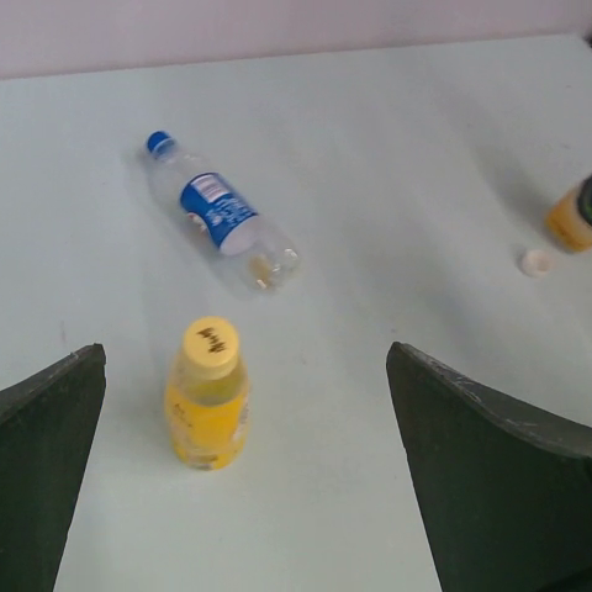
Splitting the photo down the middle, which half would be wrong to throw away if the yellow bottle at <207, 387> is needed, left or right?
Answer: Left
Measured horizontally, which side edge of the photo is a shorter distance from the yellow bottle at <207, 387>: right or left?
Answer: Left
